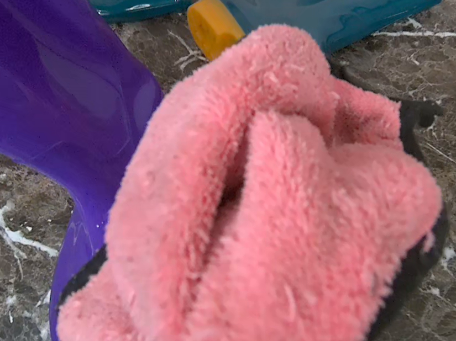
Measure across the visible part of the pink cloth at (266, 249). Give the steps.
True size: about 5.9 cm
Edges: (128, 165), (378, 317)
Apparent size = sqrt((378 - 128)^2 + (317 - 165)^2) = 293 px
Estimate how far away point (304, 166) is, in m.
0.071
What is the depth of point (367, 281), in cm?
6.5
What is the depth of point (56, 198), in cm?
37.0
